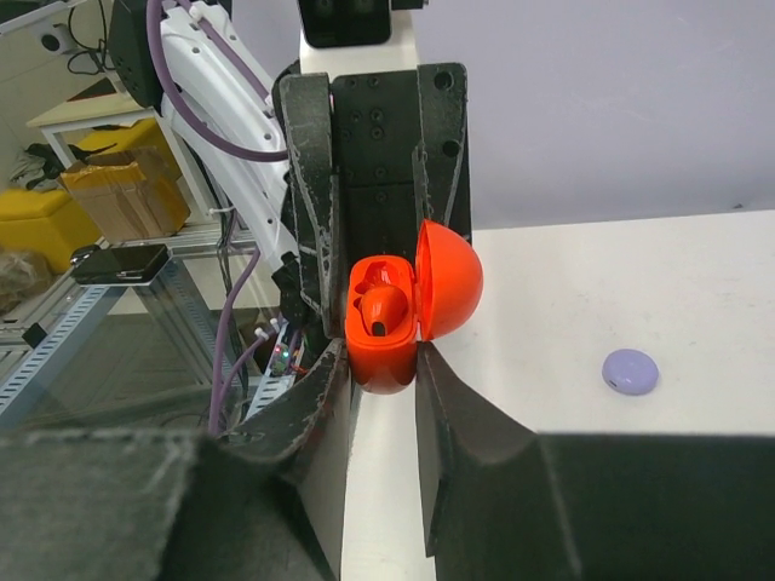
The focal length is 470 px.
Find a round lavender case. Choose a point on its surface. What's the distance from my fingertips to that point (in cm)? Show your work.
Where the fingertips would meet: pixel (384, 349), depth: about 14.9 cm
Round lavender case: pixel (631, 370), depth: about 45.5 cm
Forward = object depth - fingertip depth = 45.5 - 14.9 = 30.6 cm
Right of the fingertips: about 23.7 cm
Down from the fingertips: about 5.7 cm
Straight-line distance = sqrt(forward^2 + right^2 + down^2) = sqrt(30.6^2 + 23.7^2 + 5.7^2) = 39.1 cm
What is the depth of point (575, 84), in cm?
64.1
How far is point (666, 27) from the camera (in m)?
0.584
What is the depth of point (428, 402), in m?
0.103
